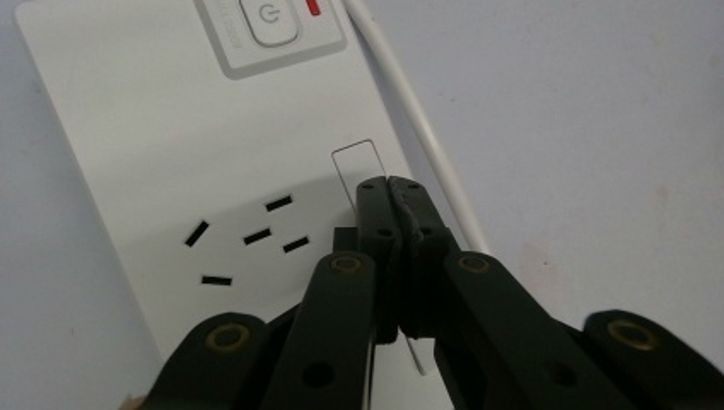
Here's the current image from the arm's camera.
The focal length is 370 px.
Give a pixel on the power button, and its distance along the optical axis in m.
(267, 19), 0.106 m
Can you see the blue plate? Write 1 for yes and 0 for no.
0
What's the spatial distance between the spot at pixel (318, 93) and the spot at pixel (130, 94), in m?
About 0.050 m.
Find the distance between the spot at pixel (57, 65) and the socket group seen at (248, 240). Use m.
About 0.065 m.
